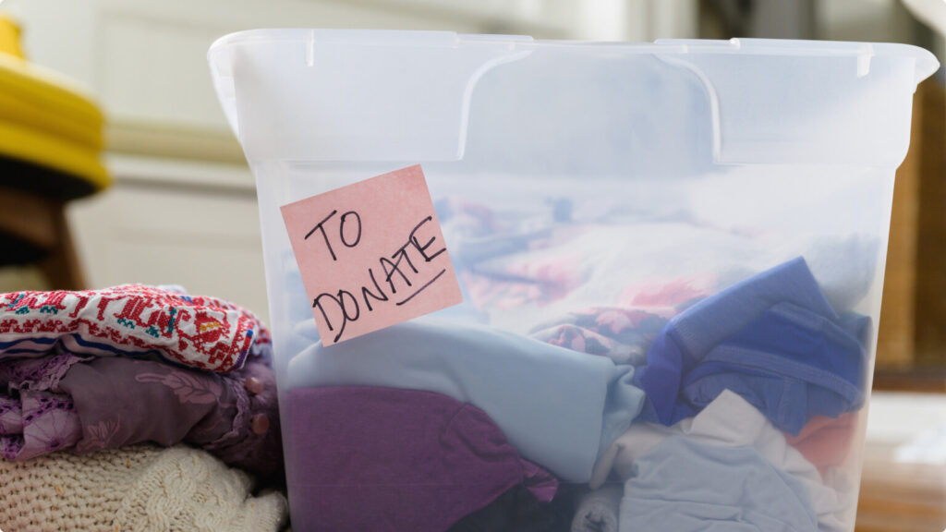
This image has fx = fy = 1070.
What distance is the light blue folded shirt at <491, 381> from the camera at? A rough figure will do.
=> 58 cm.
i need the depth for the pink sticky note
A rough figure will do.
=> 58 cm.
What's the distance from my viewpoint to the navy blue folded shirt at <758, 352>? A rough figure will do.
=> 59 cm.
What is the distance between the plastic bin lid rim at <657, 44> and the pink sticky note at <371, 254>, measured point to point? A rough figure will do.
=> 20 cm.
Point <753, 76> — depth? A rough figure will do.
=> 60 cm.
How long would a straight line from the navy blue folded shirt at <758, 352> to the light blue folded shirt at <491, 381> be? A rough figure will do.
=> 15 cm.
